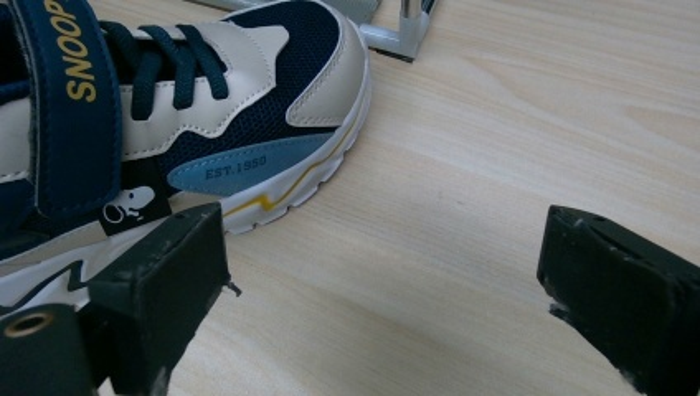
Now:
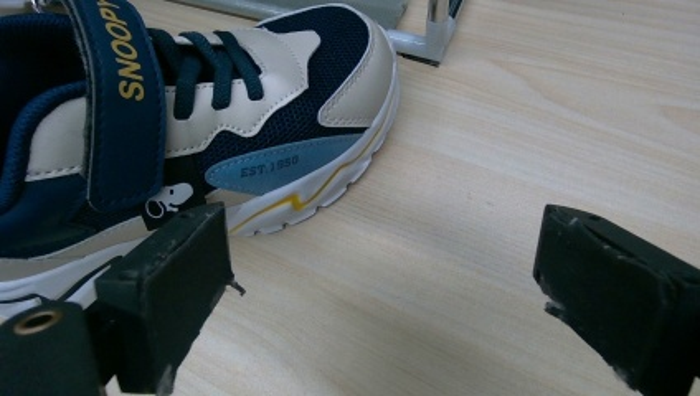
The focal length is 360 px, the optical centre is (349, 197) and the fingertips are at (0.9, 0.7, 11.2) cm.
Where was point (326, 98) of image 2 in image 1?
[294, 96]
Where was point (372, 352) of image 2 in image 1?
[342, 352]
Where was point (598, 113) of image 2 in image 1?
[567, 112]
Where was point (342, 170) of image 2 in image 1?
[312, 170]
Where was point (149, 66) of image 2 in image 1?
[102, 64]
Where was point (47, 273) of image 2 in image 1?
out of view
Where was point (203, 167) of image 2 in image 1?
[165, 169]
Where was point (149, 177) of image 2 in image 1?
[105, 181]
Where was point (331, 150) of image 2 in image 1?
[300, 151]
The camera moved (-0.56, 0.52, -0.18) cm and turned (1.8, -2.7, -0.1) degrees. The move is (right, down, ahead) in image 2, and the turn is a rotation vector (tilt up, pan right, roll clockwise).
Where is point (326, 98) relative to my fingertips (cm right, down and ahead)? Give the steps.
Same point in image 1: (294, 96)
Lens distortion: small
Without the rotation = (294, 96) rotated by (-1.8, 2.7, 0.1) degrees = (312, 109)
Disparity in x = 312 − 326 = -14 px
Pixels from centre = 312 − 349 = -37 px
Depth = (focal length × move right − pixels from centre × move ahead) / disparity = (360 × (-0.56) − (-37) × (-0.18)) / (-14) = (-201.6 − 6.66) / (-14) = -208.26 / (-14) = 14.9 cm
Right of the camera = (x − centre x) × depth / focal length = (326 − 349) × 14.9 / 360 = -1.0 cm
Down from the camera = (y − centre y) × depth / focal length = (98 − 197) × 14.9 / 360 = -4.1 cm
From the fingertips = (right, down, depth) − fingertips = (-1.0, -4.1, 14.9) − (0.9, 0.7, 11.2) = (-1.9, -4.8, 3.7) cm
Between the fingers? no
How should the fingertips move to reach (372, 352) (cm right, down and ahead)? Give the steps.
Same point in image 1: (342, 352)
Lens distortion: small
Without the rotation = (342, 352) rotated by (-1.8, 2.7, 0.1) degrees = (359, 366)
Disparity in y = 366 − 352 = 14 px
Pixels from centre = 366 − 197 = 169 px
Depth = (focal length × move down − pixels from centre × move ahead) / disparity = (360 × 0.52 − 169 × (-0.18)) / 14 = (187.2 − (-30.42)) / 14 = 217.62 / 14 = 15.5 cm
Right of the camera = (x − centre x) × depth / focal length = (372 − 349) × 15.5 / 360 = 1.0 cm
Down from the camera = (y − centre y) × depth / focal length = (352 − 197) × 15.5 / 360 = 6.7 cm
From the fingertips = (right, down, depth) − fingertips = (1.0, 6.7, 15.5) − (0.9, 0.7, 11.2) = (0.1, 6.0, 4.3) cm
Between the fingers? no
